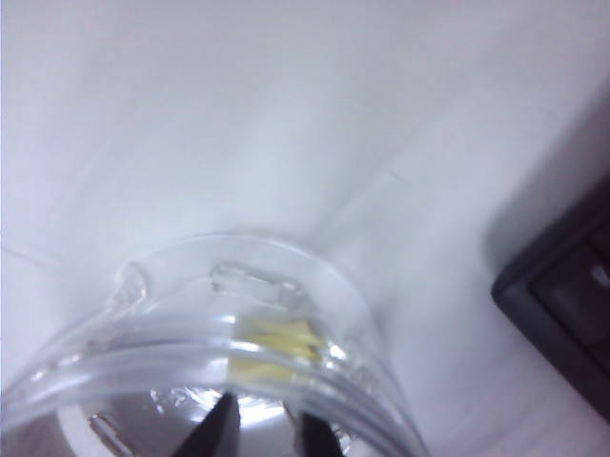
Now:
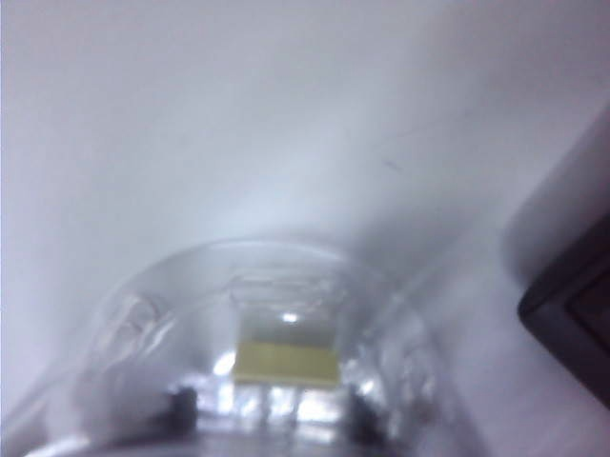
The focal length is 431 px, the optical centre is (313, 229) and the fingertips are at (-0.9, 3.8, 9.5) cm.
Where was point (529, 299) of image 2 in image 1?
[500, 282]
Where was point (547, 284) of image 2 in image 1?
[514, 268]
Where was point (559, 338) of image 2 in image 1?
[523, 313]
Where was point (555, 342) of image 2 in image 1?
[519, 317]
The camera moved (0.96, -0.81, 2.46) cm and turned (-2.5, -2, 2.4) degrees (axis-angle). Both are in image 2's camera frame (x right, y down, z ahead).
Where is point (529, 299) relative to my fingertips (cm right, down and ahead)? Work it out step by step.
In image 1: (500, 282)
Lens distortion: small
Without the rotation = (500, 282) rotated by (2.5, 2, -2.4) degrees = (519, 255)
Disparity in y = 255 - 299 = -44 px
Pixels from centre = 255 - 229 = 26 px
Depth = (focal length × move down - pixels from centre × move ahead) / disparity = (431 × (-0.81) - 26 × 2.46) / (-44) = (-349.11 - 63.96) / (-44) = -413.07 / (-44) = 9.4 cm
Right of the camera = (x - centre x) × depth / focal length = (529 - 313) × 9.4 / 431 = 4.7 cm
Down from the camera = (y - centre y) × depth / focal length = (299 - 229) × 9.4 / 431 = 1.5 cm
Offset = (right, down, depth) - fingertips = (4.7, 1.5, 9.4) - (-0.9, 3.8, 9.5) = (5.6, -2.3, -0.1) cm
Would closing now pinch that exact spot? no
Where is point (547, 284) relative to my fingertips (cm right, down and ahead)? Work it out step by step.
In image 1: (514, 268)
Lens distortion: small
Without the rotation = (514, 268) rotated by (2.5, 2, -2.4) degrees = (533, 241)
Disparity in y = 241 - 284 = -43 px
Pixels from centre = 241 - 229 = 12 px
Depth = (focal length × move down - pixels from centre × move ahead) / disparity = (431 × (-0.81) - 12 × 2.46) / (-43) = (-349.11 - 29.52) / (-43) = -378.63 / (-43) = 8.8 cm
Right of the camera = (x - centre x) × depth / focal length = (547 - 313) × 8.8 / 431 = 4.8 cm
Down from the camera = (y - centre y) × depth / focal length = (284 - 229) × 8.8 / 431 = 1.1 cm
Offset = (right, down, depth) - fingertips = (4.8, 1.1, 8.8) - (-0.9, 3.8, 9.5) = (5.7, -2.7, -0.7) cm
Would closing now pinch that exact spot? no
